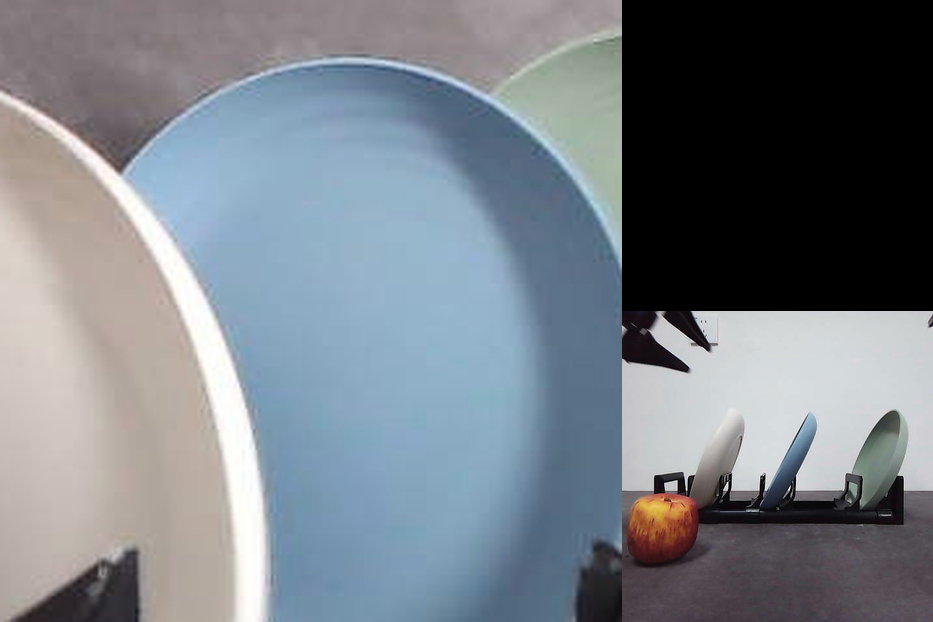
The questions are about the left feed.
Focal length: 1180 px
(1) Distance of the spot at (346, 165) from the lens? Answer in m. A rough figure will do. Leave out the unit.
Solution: 0.38
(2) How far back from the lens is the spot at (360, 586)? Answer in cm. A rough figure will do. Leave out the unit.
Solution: 36
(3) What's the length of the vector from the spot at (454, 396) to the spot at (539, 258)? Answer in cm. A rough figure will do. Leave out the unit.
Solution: 5
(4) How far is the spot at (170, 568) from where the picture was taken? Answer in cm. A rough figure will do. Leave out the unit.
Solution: 24
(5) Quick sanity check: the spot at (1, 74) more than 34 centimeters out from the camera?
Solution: Yes.
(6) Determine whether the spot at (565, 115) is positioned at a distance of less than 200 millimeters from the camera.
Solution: No.
